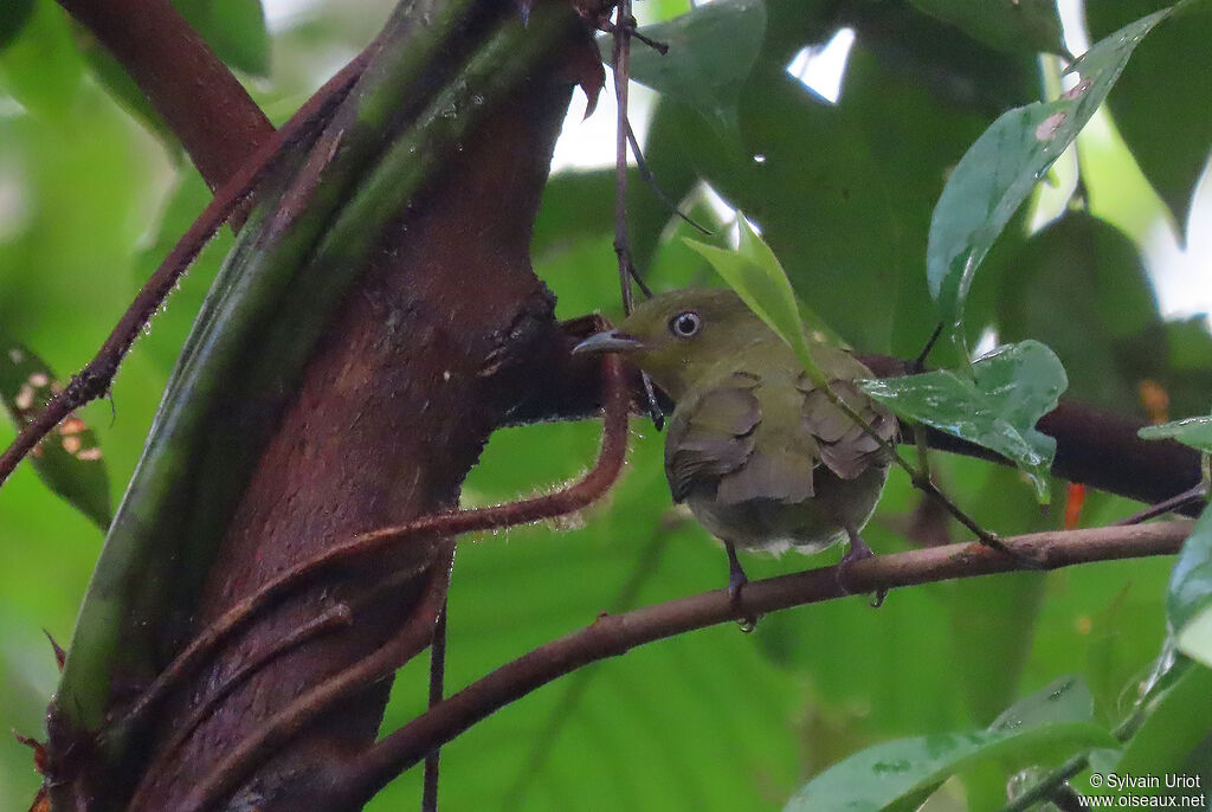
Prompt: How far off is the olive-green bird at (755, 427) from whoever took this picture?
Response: Approximately 36.8 centimetres.

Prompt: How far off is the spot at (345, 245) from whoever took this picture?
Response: Approximately 28.7 centimetres.

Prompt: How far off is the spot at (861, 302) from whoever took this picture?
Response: Approximately 35.1 centimetres.

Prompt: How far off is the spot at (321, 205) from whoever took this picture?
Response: Approximately 28.8 centimetres.

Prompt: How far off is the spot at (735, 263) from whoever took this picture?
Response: Approximately 25.7 centimetres.

